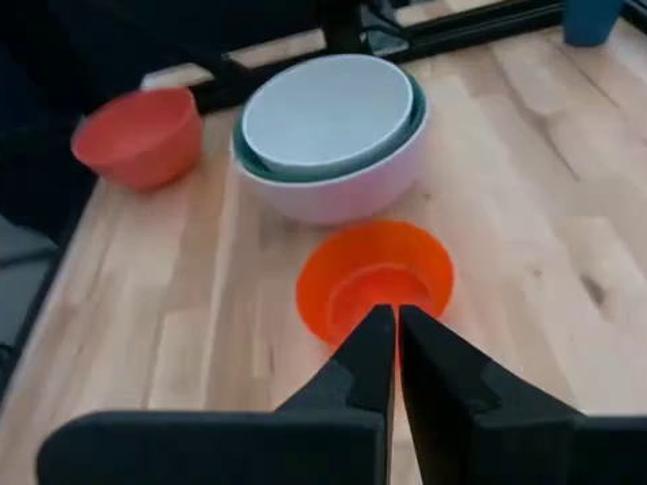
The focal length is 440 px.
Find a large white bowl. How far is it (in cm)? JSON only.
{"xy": [328, 112], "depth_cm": 40.3}
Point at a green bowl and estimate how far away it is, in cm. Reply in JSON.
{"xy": [244, 154], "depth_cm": 37.6}
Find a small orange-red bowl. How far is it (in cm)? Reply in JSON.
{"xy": [121, 136], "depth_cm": 55.3}
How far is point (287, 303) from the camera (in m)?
0.381
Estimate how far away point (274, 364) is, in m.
0.345
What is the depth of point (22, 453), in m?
0.339
